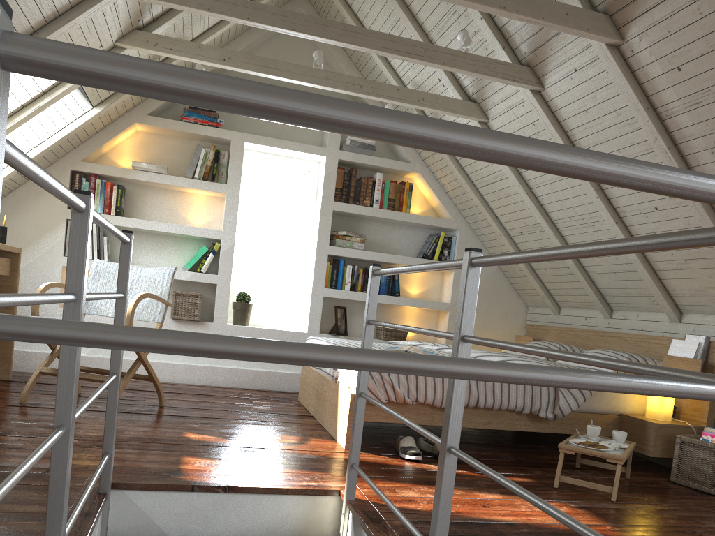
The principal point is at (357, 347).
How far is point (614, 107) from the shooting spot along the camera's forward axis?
9.22 ft

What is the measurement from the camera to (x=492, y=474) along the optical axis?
1171 mm

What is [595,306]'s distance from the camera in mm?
4202

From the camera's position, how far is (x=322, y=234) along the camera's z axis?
4626mm

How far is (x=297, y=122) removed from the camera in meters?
0.42

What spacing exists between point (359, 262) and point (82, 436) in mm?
2814

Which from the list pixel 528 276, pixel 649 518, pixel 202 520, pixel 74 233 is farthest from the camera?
pixel 528 276

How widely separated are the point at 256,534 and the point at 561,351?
1.53 metres

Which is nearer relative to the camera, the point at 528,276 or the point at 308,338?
the point at 308,338

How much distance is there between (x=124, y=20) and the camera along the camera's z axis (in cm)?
299

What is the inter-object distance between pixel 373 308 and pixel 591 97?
167 cm

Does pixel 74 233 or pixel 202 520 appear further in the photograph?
pixel 202 520

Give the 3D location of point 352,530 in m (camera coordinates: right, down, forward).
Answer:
(-0.02, 0.62, 2.08)

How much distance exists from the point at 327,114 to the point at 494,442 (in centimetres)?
324

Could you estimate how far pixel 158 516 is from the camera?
2.10 m

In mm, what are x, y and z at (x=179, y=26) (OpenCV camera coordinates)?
(-1015, -1834, 3507)

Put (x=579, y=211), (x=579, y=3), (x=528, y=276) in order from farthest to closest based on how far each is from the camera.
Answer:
1. (x=528, y=276)
2. (x=579, y=211)
3. (x=579, y=3)

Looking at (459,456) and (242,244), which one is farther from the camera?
(242,244)

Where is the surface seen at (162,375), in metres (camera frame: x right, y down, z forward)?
(-1.38, 0.19, 4.35)

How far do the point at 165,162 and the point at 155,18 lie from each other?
1383mm

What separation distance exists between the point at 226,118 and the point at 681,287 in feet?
10.8

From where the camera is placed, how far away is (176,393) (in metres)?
3.93

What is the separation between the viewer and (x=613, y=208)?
10.9 ft
